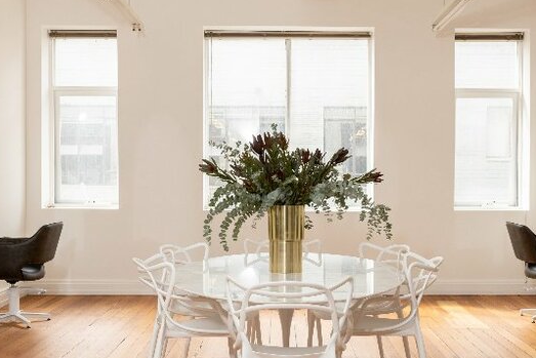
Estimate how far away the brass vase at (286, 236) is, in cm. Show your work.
Opposite edges: (286, 205), (286, 275)
Real size ≈ 39.9 cm
Apparent size = 275 - 205 = 70 px
Focal length ≈ 640 px
Distance = focal length * real size / apparent size = 640 * 39.9 / 70 = 364.8 cm
